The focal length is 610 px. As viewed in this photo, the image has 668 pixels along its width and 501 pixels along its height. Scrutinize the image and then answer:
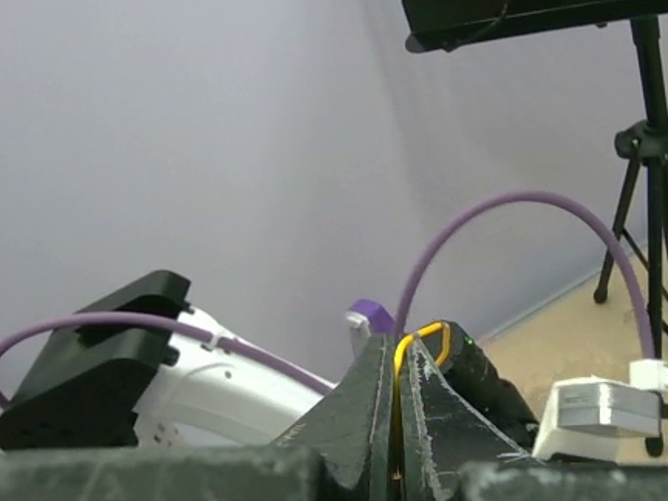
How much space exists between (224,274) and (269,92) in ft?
0.731

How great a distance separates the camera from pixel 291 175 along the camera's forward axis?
2.393ft

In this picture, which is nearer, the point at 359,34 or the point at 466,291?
the point at 359,34

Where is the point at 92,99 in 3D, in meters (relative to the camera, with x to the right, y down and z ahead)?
(-0.242, -0.151, 0.646)

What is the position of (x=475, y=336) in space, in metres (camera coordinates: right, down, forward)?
(0.213, 0.129, 0.897)

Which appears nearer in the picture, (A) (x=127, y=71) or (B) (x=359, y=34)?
(A) (x=127, y=71)

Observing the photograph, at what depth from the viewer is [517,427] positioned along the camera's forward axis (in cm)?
40.4

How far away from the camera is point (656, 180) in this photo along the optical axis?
1.755ft

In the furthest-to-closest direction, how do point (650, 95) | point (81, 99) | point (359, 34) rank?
point (359, 34) → point (81, 99) → point (650, 95)

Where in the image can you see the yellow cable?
[427, 331]

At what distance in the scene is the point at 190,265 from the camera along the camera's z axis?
739 mm

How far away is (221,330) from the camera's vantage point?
0.399 metres

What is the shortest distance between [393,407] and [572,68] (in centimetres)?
78.4

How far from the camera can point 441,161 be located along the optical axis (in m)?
0.772

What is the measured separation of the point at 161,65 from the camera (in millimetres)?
650

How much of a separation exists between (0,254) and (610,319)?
2.387 feet

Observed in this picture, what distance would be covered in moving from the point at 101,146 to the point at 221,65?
150 mm

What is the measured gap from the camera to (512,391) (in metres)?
0.419
